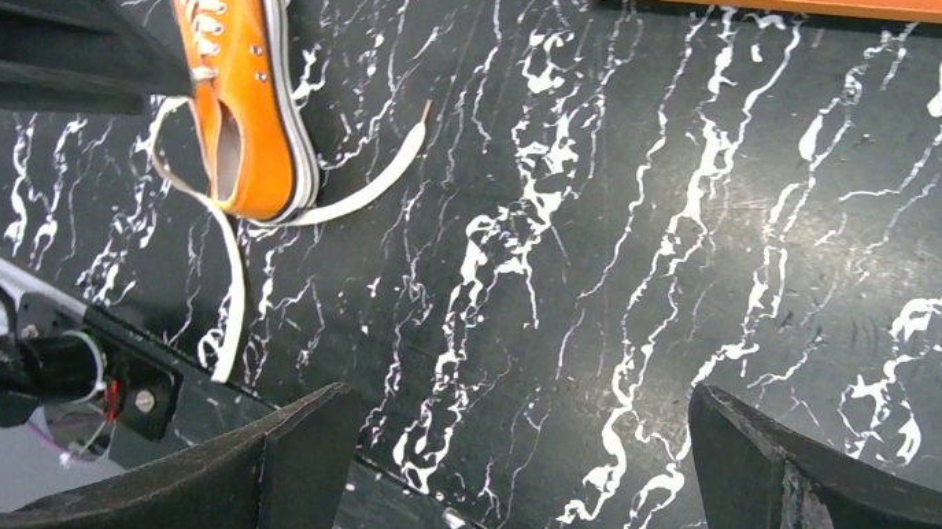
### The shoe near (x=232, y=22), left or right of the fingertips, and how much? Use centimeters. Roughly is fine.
22 left

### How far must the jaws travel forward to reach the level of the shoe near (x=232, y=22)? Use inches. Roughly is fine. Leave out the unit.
14

